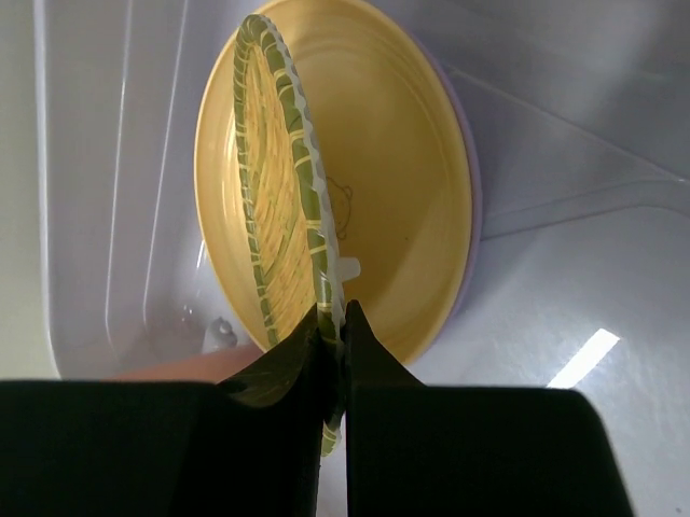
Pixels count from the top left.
Query: Point 26,248 is less than 20 centimetres from camera, true?
Result: no
Query: Where along the depth axis is point 163,320, counting from the camera, in cm? Roughly is fine. Leave out the unit.
Result: 38
Query: Which is closest to the camera between point 109,446 and point 263,85?
Result: point 109,446
Query: For this photo, is point 652,198 or point 245,363 closer to the camera?
Result: point 652,198
Query: How far from the camera would you say point 105,137 is, in cm? Roughly is fine. Leave out the unit.
Result: 27
